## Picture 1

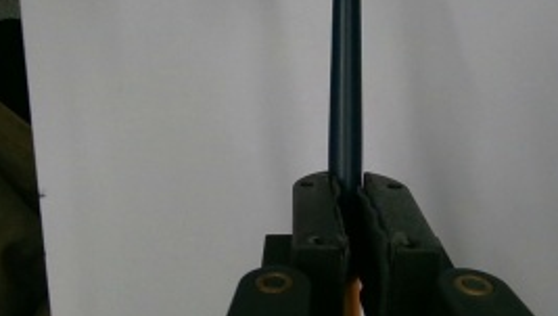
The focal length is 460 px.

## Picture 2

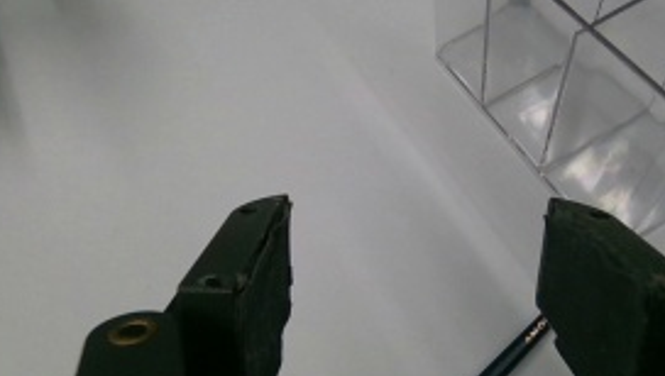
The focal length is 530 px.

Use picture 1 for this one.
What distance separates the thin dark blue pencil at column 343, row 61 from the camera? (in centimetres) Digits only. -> 9.9
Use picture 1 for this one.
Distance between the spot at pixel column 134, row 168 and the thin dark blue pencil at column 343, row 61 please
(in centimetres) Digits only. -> 12.3
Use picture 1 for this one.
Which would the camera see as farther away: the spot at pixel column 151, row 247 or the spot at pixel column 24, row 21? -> spot at pixel column 24, row 21
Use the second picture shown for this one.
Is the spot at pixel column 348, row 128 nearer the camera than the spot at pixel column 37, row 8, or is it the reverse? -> spot at pixel column 348, row 128
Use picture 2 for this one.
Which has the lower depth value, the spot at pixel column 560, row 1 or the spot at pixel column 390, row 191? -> spot at pixel column 560, row 1
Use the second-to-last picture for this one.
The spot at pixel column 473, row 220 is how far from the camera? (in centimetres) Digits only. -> 16.2
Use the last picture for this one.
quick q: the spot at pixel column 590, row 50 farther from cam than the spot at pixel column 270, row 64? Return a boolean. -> False
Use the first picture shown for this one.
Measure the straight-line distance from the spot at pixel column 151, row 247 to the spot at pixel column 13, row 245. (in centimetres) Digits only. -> 13.7
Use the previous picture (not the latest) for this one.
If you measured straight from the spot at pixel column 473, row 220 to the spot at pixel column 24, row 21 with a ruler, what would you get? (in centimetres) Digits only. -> 22.1
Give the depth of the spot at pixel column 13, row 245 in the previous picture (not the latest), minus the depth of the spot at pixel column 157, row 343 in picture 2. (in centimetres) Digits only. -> 20.4
